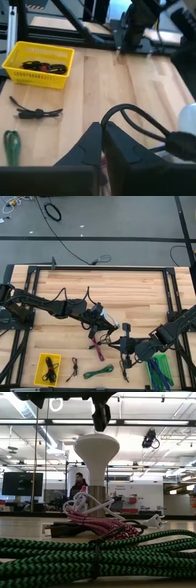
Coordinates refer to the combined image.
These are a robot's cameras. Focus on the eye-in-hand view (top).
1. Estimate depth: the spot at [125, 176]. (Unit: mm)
about 67 millimetres
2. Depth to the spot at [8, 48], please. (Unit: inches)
about 18.6 inches
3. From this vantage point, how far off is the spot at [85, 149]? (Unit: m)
about 0.069 metres
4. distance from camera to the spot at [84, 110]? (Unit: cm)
about 41.4 centimetres
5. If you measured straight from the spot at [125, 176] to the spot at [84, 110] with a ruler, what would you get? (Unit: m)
about 0.349 metres
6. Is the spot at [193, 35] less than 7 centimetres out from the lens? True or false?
false
